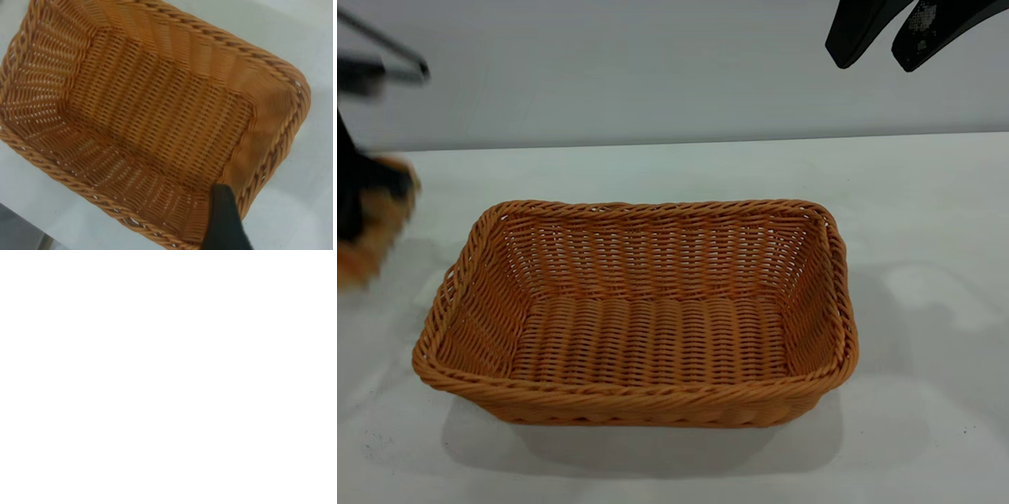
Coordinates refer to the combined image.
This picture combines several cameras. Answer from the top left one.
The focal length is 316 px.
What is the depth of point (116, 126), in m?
0.40
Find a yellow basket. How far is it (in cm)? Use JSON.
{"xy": [156, 115], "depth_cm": 38.1}
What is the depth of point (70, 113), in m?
0.41
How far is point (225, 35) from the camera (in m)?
0.29
